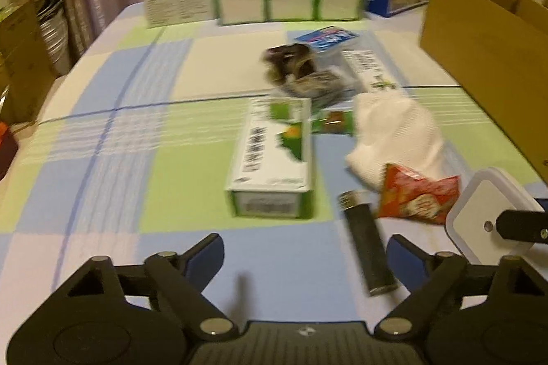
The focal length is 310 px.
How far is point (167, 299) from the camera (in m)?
0.069
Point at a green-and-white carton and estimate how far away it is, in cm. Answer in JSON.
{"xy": [274, 157], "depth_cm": 22.8}
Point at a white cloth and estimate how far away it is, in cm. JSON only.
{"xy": [397, 137], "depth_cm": 24.1}
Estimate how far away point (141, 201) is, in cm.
22.9
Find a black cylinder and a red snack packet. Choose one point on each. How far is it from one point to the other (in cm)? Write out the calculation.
Black cylinder: pixel (366, 239), depth ≈ 20.5 cm
Red snack packet: pixel (417, 197), depth ≈ 21.9 cm
Difference across the image ≈ 5.0 cm
Depth difference = 21.9 − 20.5 = 1.4 cm
Distance = √(difference across the image² + depth difference²) = √(5.0² + 1.4²) = 5.2 cm
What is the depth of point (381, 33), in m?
0.479
